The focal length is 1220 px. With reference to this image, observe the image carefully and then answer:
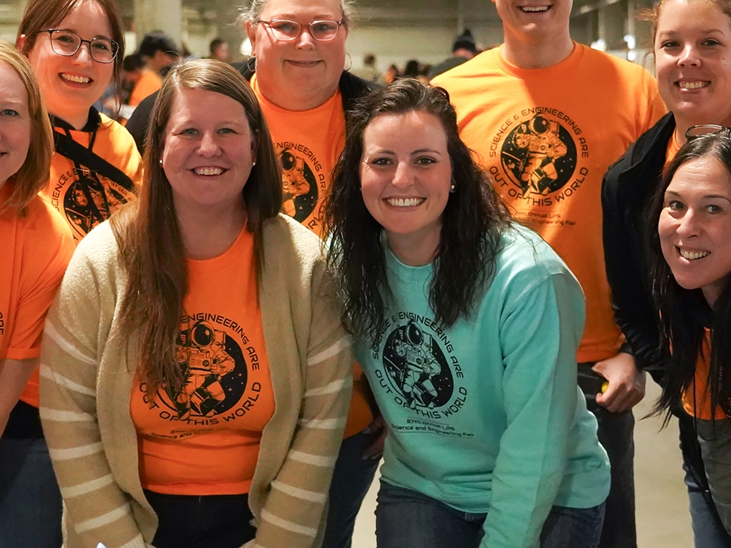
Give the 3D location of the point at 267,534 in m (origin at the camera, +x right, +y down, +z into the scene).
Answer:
(-0.18, 0.49, 2.27)

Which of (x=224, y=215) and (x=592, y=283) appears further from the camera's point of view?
(x=592, y=283)

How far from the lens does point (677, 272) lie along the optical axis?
213 cm

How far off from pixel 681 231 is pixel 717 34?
61 cm

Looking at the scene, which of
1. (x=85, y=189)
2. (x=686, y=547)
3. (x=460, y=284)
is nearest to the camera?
(x=460, y=284)

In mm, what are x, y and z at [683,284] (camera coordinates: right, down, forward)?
(555, 19, 2140)

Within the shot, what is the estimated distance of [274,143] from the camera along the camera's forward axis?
2.75 metres

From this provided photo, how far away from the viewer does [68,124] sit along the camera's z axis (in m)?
2.76

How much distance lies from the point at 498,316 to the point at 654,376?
0.63m

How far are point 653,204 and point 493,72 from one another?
0.84m

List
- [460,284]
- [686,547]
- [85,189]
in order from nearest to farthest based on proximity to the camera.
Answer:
[460,284] → [85,189] → [686,547]

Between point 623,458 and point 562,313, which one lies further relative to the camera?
point 623,458

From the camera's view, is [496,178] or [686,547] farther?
[686,547]

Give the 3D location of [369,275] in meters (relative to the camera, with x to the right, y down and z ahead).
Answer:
(0.01, 0.00, 2.28)

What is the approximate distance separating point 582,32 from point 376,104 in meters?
42.5

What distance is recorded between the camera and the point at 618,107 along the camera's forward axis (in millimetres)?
2911

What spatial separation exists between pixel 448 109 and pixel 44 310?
2.78 feet

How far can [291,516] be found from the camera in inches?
89.3

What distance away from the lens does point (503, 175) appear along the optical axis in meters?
2.86

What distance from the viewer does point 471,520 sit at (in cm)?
233

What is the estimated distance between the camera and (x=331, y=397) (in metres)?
2.30

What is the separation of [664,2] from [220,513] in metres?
1.40

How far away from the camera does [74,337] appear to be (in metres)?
2.24
